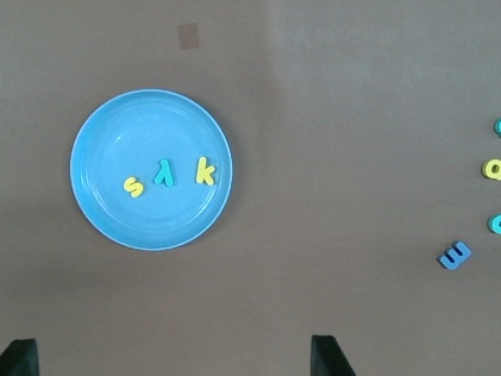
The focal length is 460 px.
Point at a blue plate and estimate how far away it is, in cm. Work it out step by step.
Pixel: (145, 127)
Edge pixels: (94, 112), (209, 226)
Apparent span = sqrt((209 - 94)**2 + (226 - 112)**2) = 162 px
Actual span ~ 19.8 cm
Depth = focal length * actual span / apparent span = 460 * 19.8 / 162 = 56.2 cm
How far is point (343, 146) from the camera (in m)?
0.580
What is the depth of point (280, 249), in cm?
59.7
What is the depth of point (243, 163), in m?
0.584
